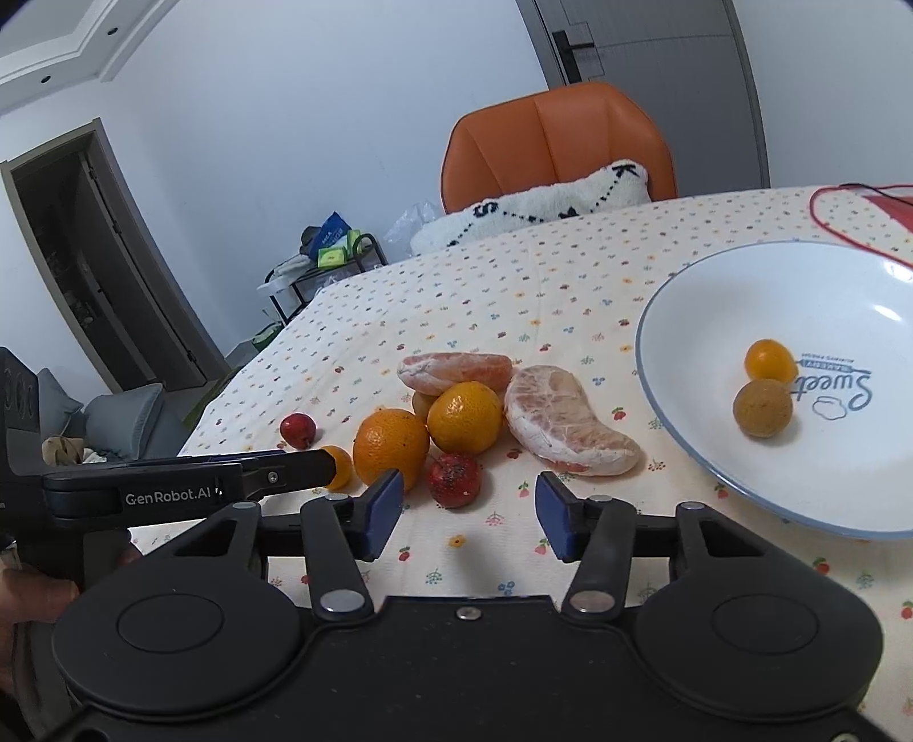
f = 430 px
Question: From the camera's view, which side of the small orange fruit at (x=768, y=359) should you push, right or left, to slide it away from the dark red fruit at (x=455, y=478)?
Answer: left

Question: Does nudging the dark red fruit at (x=455, y=478) on its right side, as the camera sees it, move it farther or closer, relative to the small orange fruit at (x=768, y=359)?
Answer: farther

Question: If the camera pans steadily, which direction, right or left, makes the white plate at (x=813, y=480) drop out of view soonest?
Answer: left

Question: With y pointing up, when moving the mouse from the dark red fruit at (x=455, y=478) to the small orange fruit at (x=768, y=359), is the vertical offset positive or negative?
Answer: positive

